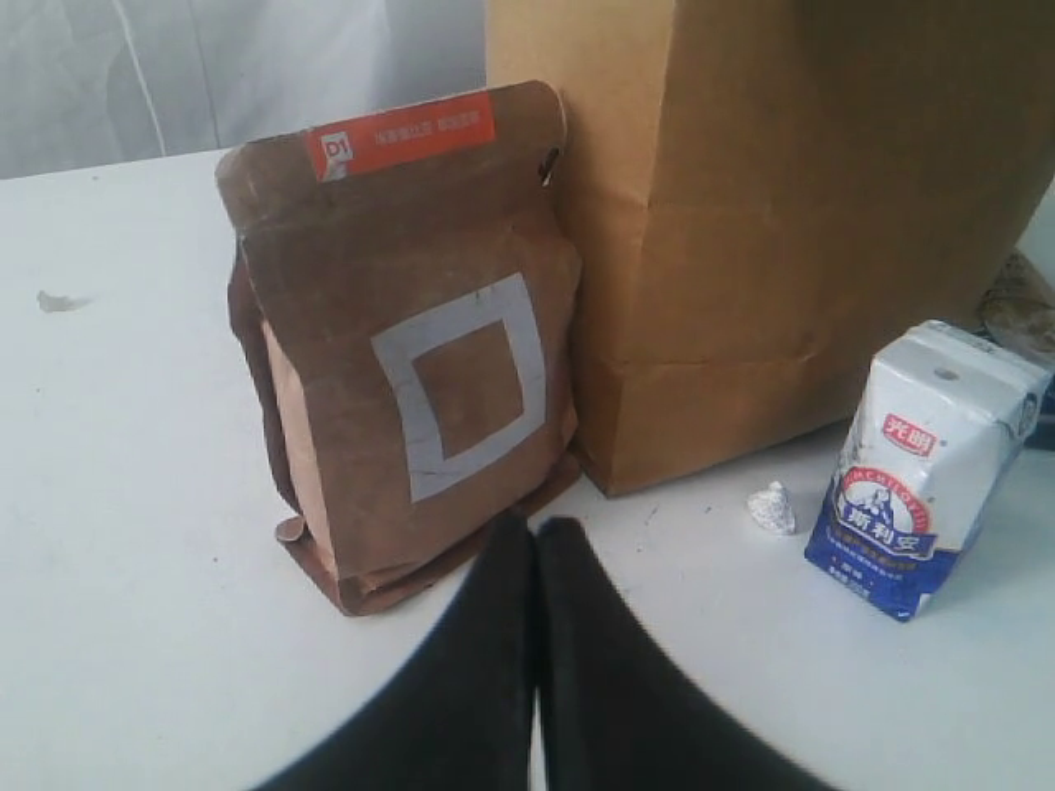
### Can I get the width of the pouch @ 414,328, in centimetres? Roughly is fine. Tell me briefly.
The pouch @ 414,328: about 11 cm.

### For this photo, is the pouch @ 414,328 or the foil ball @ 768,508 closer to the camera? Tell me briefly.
The pouch is the nearer one.

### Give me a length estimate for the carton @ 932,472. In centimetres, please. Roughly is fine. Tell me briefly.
It's about 10 cm long.

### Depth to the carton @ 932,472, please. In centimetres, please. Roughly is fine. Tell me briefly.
Estimated at 27 cm.

